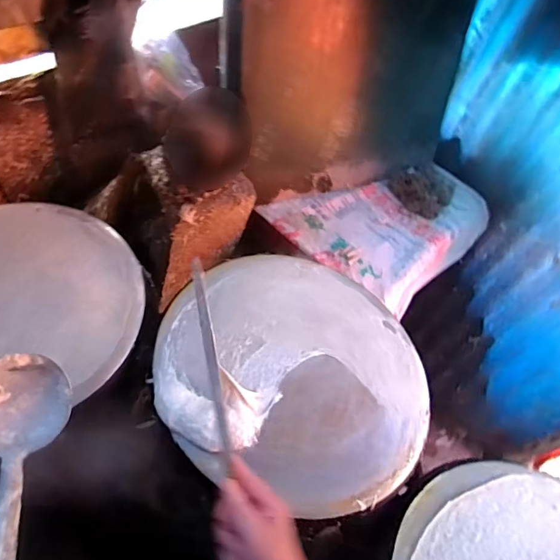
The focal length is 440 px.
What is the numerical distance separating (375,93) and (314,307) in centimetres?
54.6

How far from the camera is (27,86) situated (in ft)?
2.432

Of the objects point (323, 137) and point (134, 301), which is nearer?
point (134, 301)

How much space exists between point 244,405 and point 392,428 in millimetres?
197

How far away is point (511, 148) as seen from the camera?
1.086 m

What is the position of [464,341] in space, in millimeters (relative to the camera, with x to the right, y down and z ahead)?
(489, 172, 1390)

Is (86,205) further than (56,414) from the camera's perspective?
Yes

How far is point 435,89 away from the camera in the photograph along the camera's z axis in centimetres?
104.1

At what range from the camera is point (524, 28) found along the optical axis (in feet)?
3.159

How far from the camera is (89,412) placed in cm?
95.3

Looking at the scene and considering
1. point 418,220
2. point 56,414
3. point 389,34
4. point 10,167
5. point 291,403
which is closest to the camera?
point 56,414

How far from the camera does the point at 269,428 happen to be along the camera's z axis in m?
0.577

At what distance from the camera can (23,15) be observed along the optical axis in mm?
626

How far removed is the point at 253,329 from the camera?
0.647 meters

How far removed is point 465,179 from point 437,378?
0.645 meters

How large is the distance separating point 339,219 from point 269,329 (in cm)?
45.0

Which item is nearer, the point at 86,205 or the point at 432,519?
the point at 432,519

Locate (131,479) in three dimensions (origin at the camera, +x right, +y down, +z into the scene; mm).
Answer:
(-335, 443, 933)

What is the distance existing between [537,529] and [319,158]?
726 mm

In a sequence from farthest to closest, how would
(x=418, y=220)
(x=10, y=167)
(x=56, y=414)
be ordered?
(x=418, y=220), (x=10, y=167), (x=56, y=414)

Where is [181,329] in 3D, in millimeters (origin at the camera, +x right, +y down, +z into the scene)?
(-149, 72, 627)

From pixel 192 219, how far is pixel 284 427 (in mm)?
433

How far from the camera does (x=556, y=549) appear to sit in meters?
0.632
